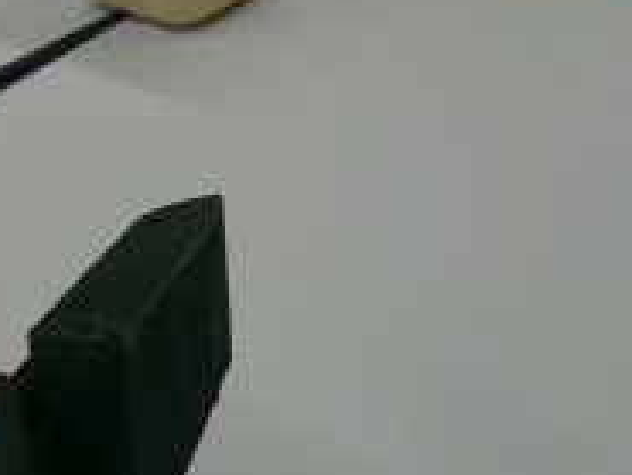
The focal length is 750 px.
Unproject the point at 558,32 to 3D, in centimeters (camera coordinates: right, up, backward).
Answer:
(12.8, 10.8, -37.4)

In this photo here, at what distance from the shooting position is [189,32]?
38.6 centimetres

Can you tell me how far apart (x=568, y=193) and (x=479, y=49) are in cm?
11.8

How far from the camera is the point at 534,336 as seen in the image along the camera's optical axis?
0.22 metres

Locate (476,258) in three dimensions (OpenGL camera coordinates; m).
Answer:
(0.055, -0.007, -0.250)

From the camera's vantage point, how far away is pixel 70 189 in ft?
0.95

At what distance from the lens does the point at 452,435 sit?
7.86 inches

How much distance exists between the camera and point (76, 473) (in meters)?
0.07

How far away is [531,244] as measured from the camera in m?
0.25

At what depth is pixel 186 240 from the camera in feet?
0.29

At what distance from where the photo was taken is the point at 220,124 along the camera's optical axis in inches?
12.55

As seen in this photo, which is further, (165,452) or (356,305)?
(356,305)

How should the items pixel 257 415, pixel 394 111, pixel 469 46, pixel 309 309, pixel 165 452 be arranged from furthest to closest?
pixel 469 46 → pixel 394 111 → pixel 309 309 → pixel 257 415 → pixel 165 452

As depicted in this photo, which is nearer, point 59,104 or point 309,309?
point 309,309

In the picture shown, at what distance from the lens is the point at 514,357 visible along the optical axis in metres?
0.22

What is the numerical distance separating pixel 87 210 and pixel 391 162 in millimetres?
115

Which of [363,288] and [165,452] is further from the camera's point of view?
[363,288]

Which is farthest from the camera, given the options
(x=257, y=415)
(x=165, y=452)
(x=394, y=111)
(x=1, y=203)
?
(x=394, y=111)

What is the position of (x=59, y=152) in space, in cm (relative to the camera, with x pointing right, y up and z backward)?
(-10.1, 3.5, -30.9)

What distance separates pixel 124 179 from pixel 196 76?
0.08m

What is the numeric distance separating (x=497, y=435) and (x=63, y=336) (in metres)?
0.15

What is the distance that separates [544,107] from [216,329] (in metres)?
0.26

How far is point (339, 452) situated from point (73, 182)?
0.16 metres
